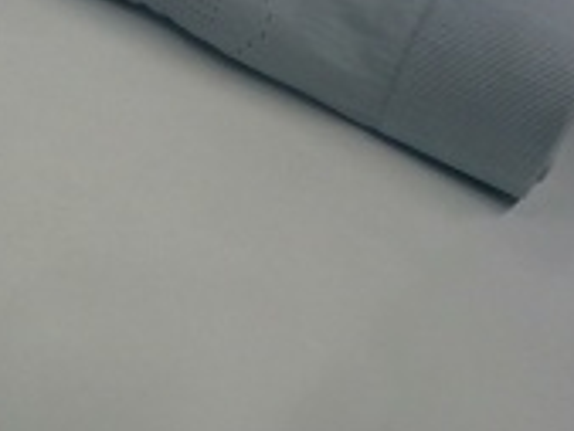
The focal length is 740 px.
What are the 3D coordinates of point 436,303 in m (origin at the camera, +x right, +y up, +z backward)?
(0.042, -0.025, -0.221)

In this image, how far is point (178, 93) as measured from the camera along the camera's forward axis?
0.263 m

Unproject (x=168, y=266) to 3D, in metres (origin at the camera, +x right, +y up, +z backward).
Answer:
(-0.034, -0.014, -0.204)

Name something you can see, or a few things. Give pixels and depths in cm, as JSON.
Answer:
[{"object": "ribbed cuff", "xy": [500, 69], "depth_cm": 25.8}]

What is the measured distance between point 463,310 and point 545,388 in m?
0.029

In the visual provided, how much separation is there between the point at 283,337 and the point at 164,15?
0.490 feet

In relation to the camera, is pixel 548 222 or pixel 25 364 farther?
pixel 548 222

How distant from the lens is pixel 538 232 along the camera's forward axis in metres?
0.258

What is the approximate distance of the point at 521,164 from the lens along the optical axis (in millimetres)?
255

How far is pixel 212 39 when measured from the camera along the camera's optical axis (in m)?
0.277

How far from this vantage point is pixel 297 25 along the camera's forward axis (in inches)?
10.39

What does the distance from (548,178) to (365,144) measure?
0.069 metres

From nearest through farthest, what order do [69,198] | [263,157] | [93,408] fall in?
1. [93,408]
2. [69,198]
3. [263,157]

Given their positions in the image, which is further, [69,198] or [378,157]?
[378,157]

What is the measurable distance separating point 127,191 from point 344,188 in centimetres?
7.2

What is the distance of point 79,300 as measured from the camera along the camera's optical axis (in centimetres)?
18.8

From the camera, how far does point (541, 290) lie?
23.7cm

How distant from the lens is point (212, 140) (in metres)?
0.248
